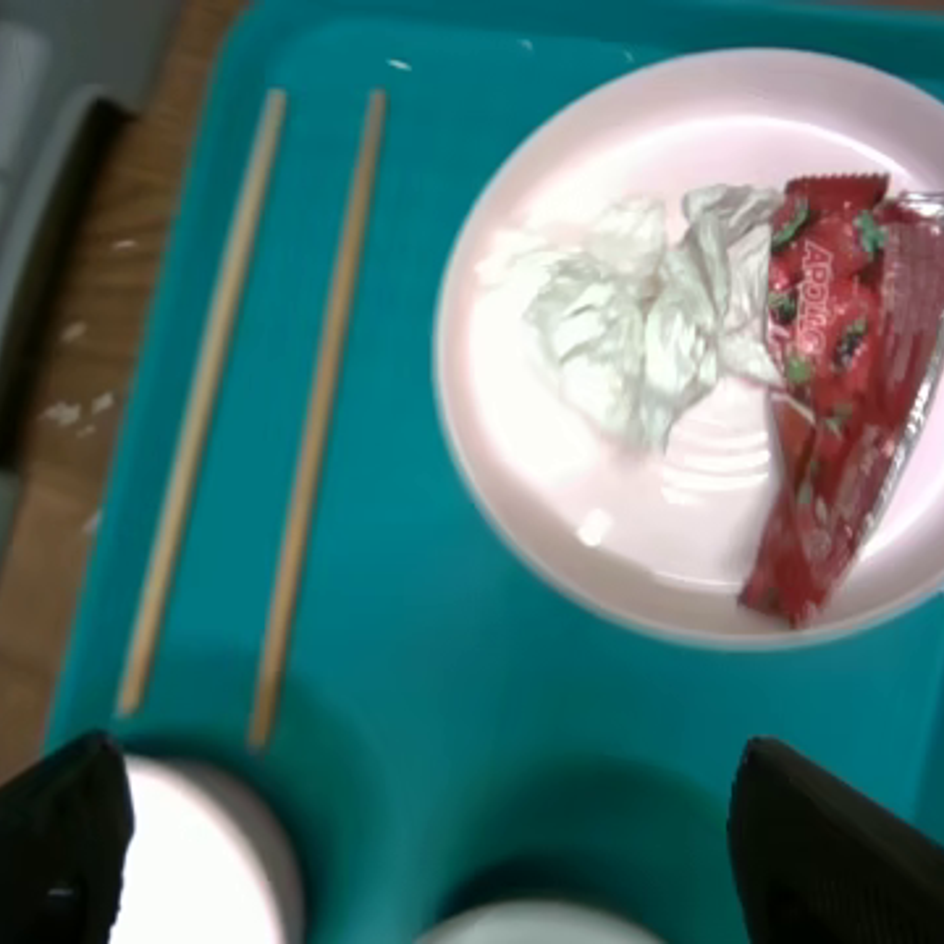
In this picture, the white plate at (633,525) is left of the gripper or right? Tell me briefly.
Horizontally, the white plate at (633,525) is offset from the gripper to the right.

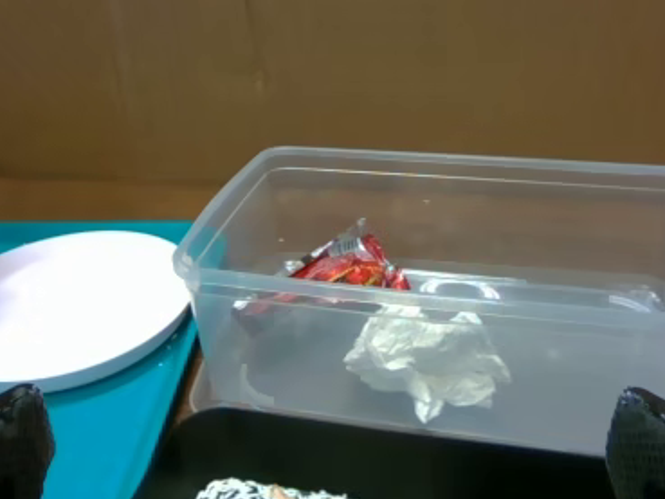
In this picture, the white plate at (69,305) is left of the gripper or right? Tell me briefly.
Horizontally, the white plate at (69,305) is offset from the gripper to the left.

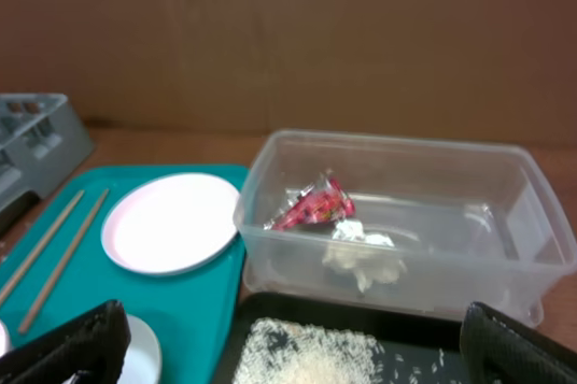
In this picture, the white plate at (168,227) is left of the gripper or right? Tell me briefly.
Horizontally, the white plate at (168,227) is offset from the gripper to the left.

